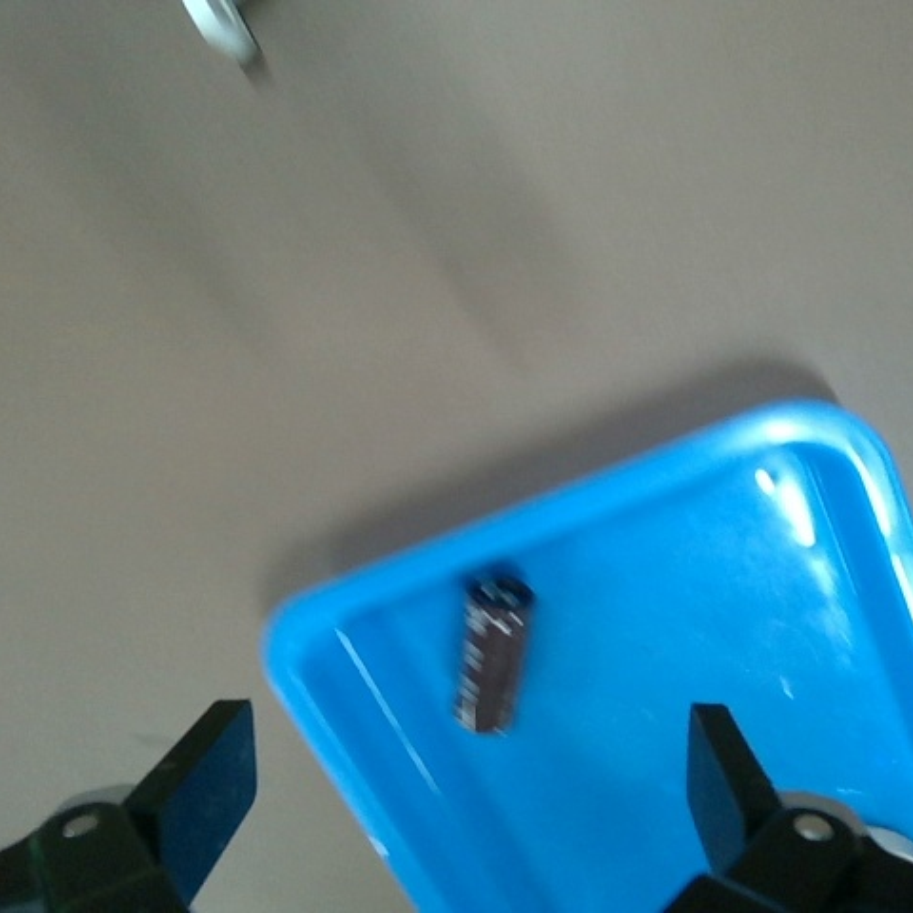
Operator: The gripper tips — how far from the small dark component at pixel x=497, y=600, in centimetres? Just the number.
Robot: 13.9
